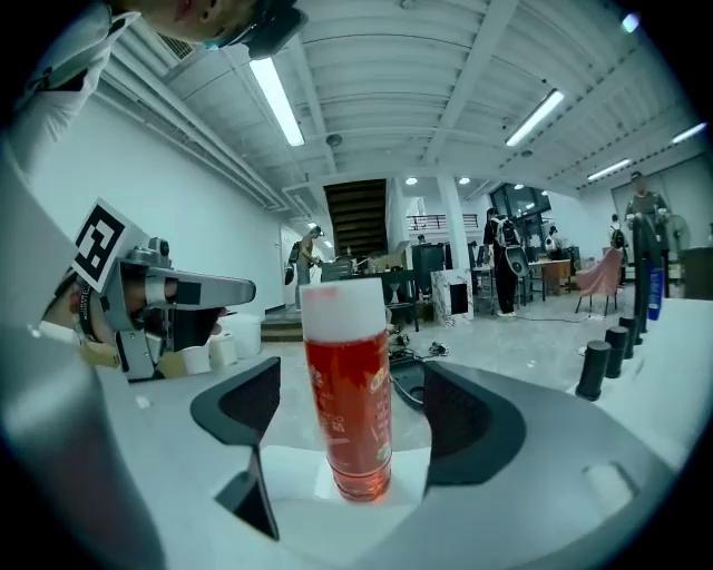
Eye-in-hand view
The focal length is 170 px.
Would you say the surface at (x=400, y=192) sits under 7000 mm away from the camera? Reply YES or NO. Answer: YES.
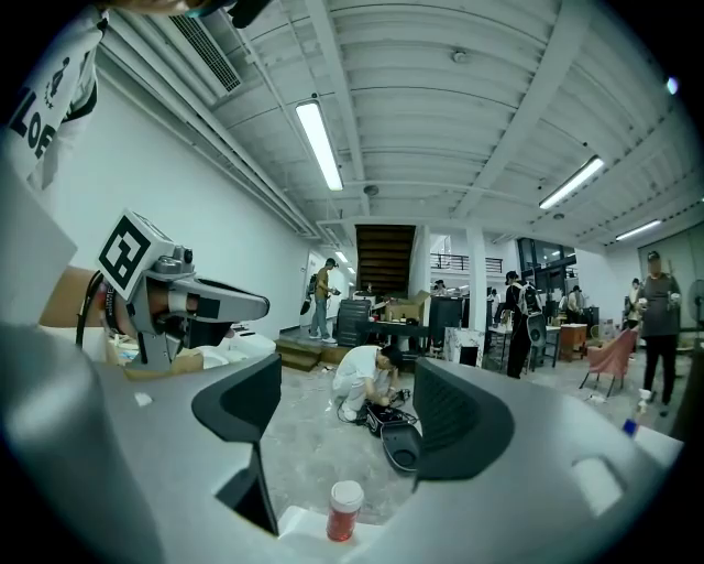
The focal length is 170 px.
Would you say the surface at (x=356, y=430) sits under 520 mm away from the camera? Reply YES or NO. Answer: NO.
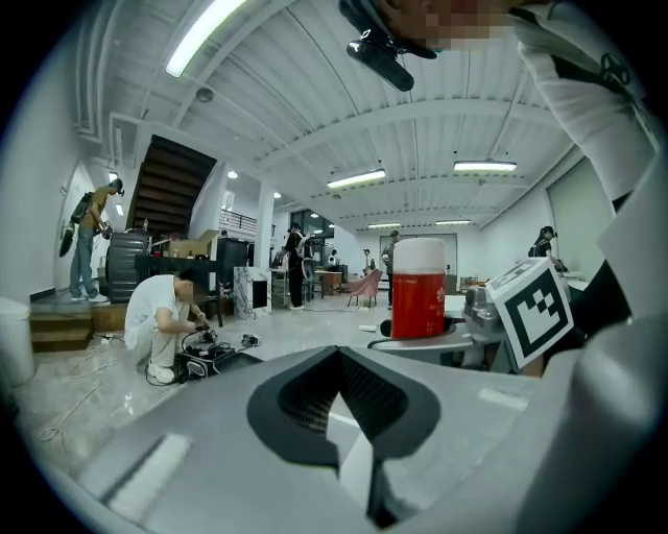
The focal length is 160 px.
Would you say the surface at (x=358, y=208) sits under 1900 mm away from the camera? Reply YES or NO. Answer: NO.
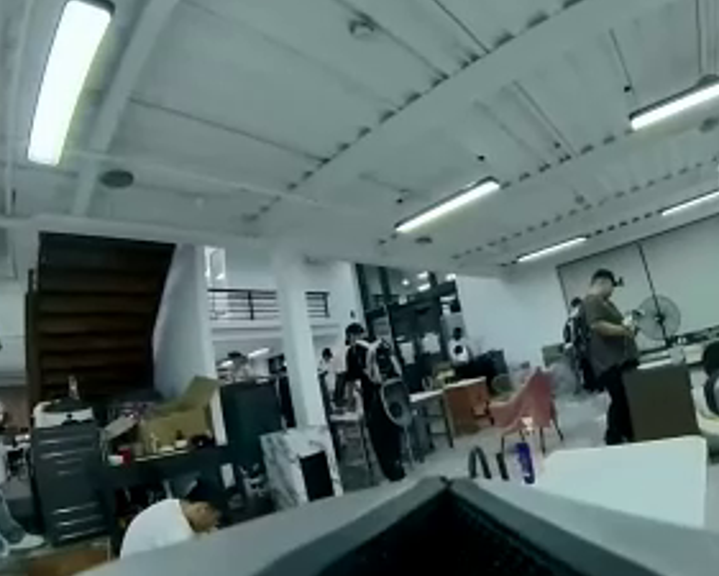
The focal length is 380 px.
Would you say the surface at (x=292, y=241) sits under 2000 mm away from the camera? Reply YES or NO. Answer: NO.
